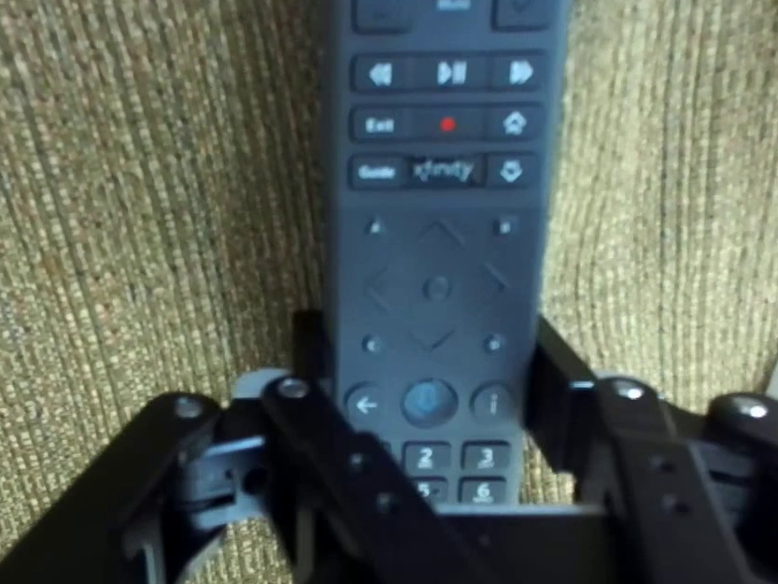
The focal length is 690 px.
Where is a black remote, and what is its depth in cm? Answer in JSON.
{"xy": [442, 252], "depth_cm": 14.0}
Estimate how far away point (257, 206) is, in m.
0.160
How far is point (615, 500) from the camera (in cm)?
9.4
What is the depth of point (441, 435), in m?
0.152
